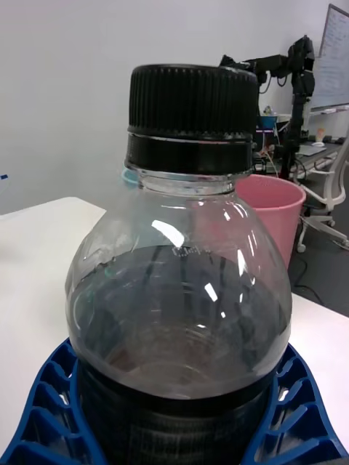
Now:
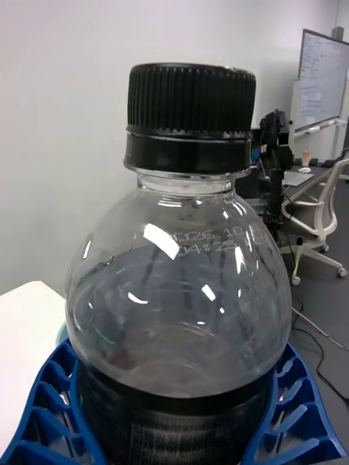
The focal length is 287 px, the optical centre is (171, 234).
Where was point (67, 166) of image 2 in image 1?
[96, 113]
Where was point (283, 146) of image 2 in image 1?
[308, 72]
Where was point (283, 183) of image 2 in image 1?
[297, 153]
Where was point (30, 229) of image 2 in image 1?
[59, 168]
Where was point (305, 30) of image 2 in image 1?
[330, 6]
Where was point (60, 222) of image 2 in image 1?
[86, 166]
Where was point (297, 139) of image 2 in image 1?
[313, 118]
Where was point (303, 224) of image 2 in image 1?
[312, 193]
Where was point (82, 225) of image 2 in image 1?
[105, 173]
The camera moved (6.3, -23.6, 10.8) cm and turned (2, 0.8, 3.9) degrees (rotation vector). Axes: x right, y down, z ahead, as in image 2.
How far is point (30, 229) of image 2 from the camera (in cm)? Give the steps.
Match in image 1: (59, 168)
Lens distortion: small
With the camera's turn undone = (59, 168) rotated by (-2, -0.8, -3.9) degrees = (51, 186)
Disparity in y = 186 - 229 = -43 px
Pixels from centre = 186 - 234 = -48 px
Depth = (focal length * move down - pixels from centre * move ahead) / disparity = (287 * (-23.6) - (-48) * 10.8) / (-43) = (-6773.2 - (-518.4)) / (-43) = -6254.8 / (-43) = 145.5 cm
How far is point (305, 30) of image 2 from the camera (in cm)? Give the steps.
Match in image 1: (330, 6)
Lens distortion: too large to triangulate
Depth ≈ 260.3 cm
